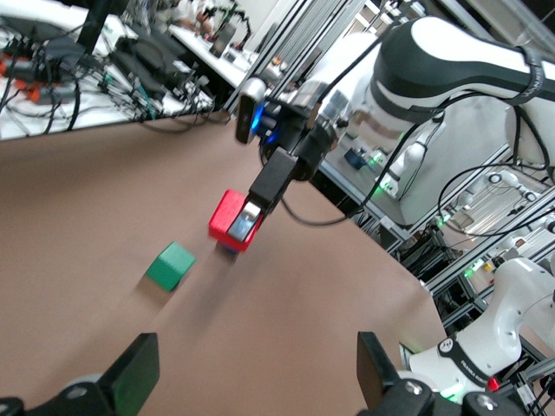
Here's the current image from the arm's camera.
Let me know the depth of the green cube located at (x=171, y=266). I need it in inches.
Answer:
20.6
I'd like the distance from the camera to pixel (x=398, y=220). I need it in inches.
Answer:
93.5
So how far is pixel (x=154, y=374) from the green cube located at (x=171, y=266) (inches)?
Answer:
15.5
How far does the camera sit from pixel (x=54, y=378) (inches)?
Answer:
14.2
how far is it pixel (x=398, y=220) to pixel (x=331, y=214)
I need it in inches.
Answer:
44.0
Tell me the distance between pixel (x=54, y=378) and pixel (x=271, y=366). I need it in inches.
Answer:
13.0
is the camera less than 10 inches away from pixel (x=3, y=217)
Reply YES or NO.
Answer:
NO
